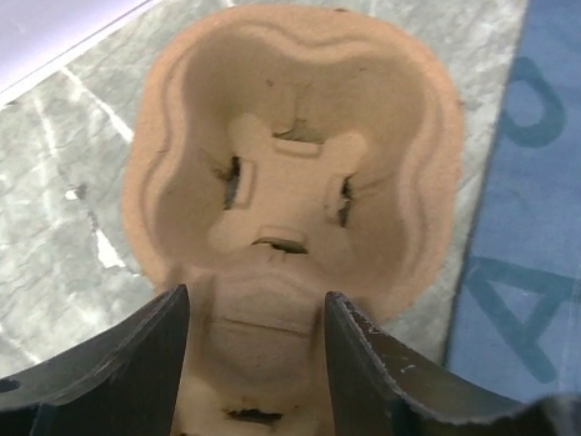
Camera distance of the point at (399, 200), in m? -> 0.156 meters
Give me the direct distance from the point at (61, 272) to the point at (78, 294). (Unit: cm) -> 1.2 centimeters
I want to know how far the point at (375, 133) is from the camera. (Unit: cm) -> 18.8 centimeters
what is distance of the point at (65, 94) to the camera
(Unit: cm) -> 23.3 centimeters
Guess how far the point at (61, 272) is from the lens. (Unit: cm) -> 21.4 centimeters
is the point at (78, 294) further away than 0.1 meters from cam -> yes
